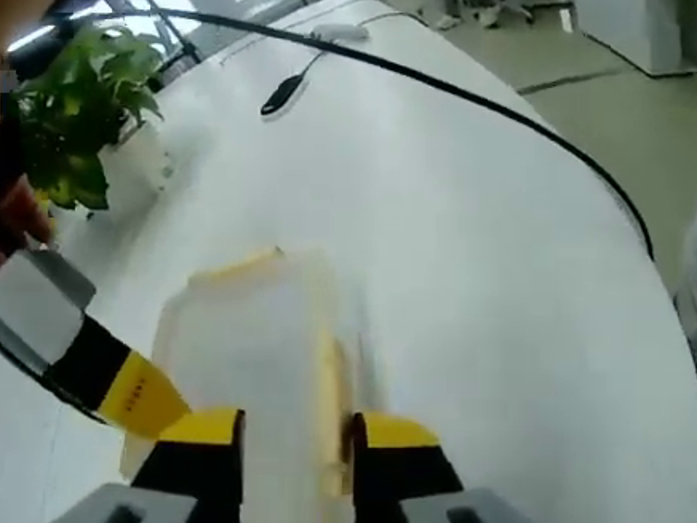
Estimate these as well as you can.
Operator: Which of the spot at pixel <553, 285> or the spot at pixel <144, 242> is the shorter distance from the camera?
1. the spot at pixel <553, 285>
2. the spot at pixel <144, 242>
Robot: 1.
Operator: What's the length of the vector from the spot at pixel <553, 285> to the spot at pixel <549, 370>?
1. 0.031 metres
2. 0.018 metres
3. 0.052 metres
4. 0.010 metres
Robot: 3.
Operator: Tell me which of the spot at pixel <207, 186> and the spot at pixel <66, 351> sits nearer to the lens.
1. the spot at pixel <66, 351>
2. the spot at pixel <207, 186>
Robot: 1.
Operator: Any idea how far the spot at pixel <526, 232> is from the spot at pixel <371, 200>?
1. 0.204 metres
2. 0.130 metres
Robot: 2.
